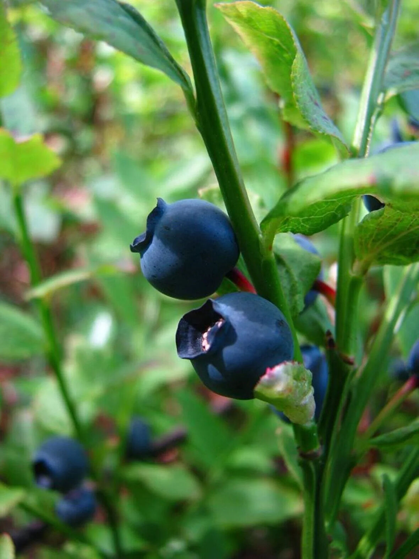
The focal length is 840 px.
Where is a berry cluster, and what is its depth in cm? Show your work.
Pixel: (221, 321)
Edges: (159, 198), (258, 381)
Size in pixels = sqrt((258 - 159)**2 + (381 - 198)**2) = 208 px
True size ~ 1.5 cm
Distance from the camera = focal length * true size / size in pixels = 840 * 1.5 / 208 = 6.1 cm
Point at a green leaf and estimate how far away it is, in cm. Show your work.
Pixel: (253, 503)
Edges: (208, 504), (301, 503)
Size in pixels = sqrt((301 - 208)**2 + (504 - 503)**2) = 93 px
True size ~ 1.3 cm
Distance from the camera = focal length * true size / size in pixels = 840 * 1.3 / 93 = 11.7 cm
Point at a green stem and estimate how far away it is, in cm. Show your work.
Pixel: (44, 312)
Edges: (14, 192), (81, 440)
Size in pixels = sqrt((81 - 14)**2 + (440 - 192)**2) = 257 px
True size ~ 3.3 cm
Distance from the camera = focal length * true size / size in pixels = 840 * 3.3 / 257 = 10.8 cm
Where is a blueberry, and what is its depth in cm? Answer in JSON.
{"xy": [234, 343], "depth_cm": 6.0}
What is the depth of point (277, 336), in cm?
6.1
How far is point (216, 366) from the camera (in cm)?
6.0
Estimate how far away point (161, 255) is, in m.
0.063
